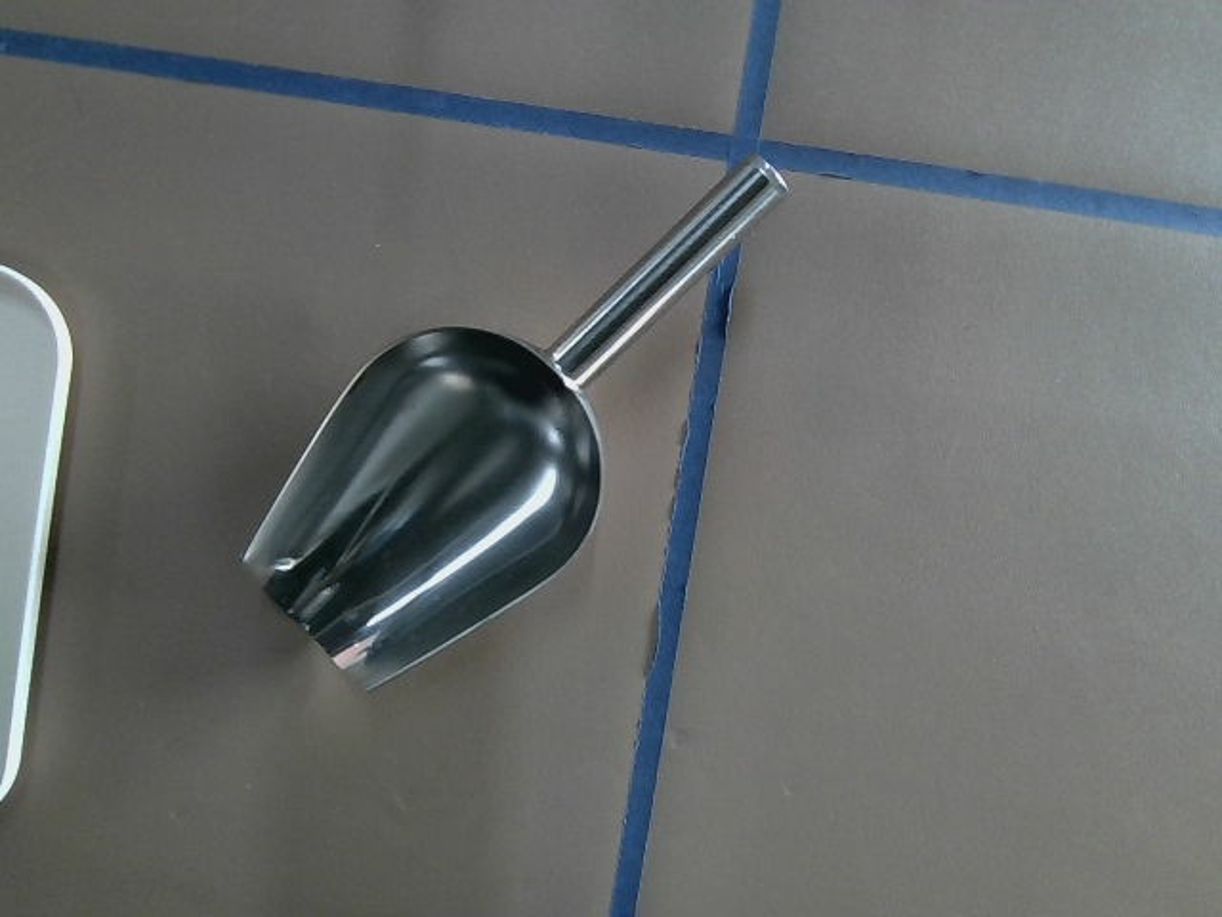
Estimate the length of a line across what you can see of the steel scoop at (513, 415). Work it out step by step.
True size ≈ 23.5 cm
Edge pixels: (304, 625), (767, 162)
Size in the image = √((767 − 304)² + (625 − 162)²) = 655 px
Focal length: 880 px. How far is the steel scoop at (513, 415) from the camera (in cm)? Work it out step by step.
Distance from the camera = focal length × true size ÷ size in the image = 880 × 23.5 ÷ 655 = 31.6 cm
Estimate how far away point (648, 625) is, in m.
0.34
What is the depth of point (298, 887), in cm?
35.2
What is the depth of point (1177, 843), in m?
0.35
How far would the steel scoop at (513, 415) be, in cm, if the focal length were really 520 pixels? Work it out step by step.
Distance from the camera = focal length × true size ÷ size in the image = 520 × 23.5 ÷ 655 = 18.7 cm
